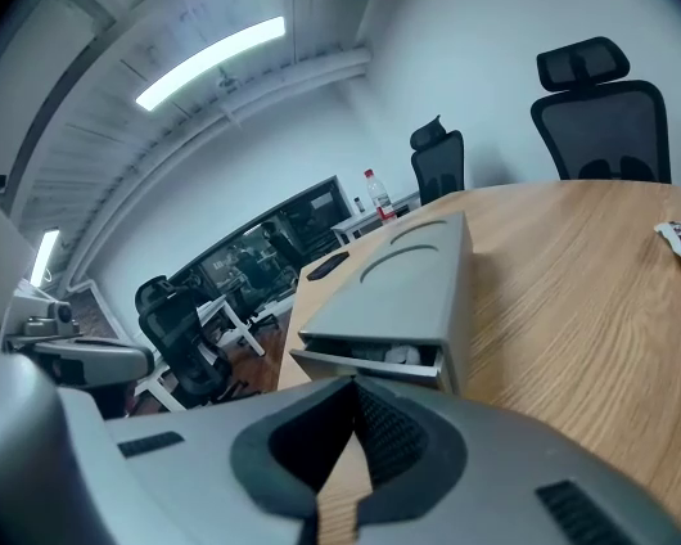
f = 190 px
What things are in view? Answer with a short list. Gripper, wooden table, grey drawer unit, bottle with red cap, black office chairs, ceiling lights
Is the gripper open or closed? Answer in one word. Open
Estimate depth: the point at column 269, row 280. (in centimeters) 288.3 cm
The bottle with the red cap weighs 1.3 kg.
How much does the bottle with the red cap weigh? The bottle with the red cap weighs 1.3 kg.
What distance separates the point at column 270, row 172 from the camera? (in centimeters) 237.6 cm
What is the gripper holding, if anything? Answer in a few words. Nothing
